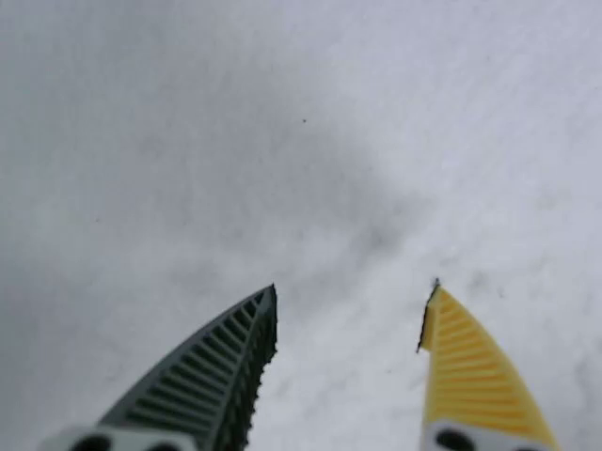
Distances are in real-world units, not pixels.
Between pixel (354, 54) and pixel (241, 320), the distance is 87mm.
For pixel (241, 320) versus pixel (288, 154), closer to the camera is pixel (241, 320).
The segment joining pixel (440, 428) and pixel (262, 194) has a length of 83mm.
